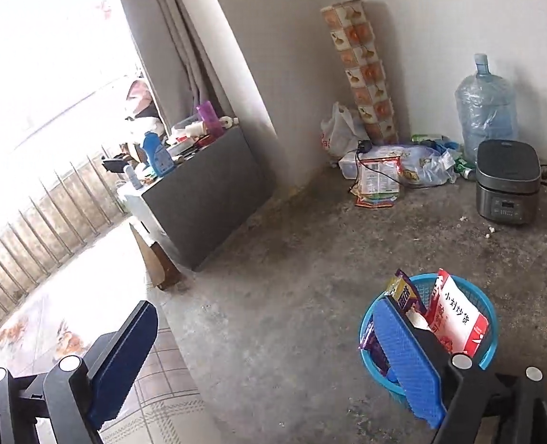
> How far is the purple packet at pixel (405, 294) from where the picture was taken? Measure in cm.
I'd say 50.7 cm.
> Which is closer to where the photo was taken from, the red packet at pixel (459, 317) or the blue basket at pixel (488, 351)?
The blue basket is nearer the lens.
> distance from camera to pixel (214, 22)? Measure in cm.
Pixel (214, 22) sits about 109.7 cm away.
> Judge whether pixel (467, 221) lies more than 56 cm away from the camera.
Yes.
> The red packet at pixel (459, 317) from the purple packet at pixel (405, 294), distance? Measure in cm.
It's about 12.2 cm.
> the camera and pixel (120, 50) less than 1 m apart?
No.
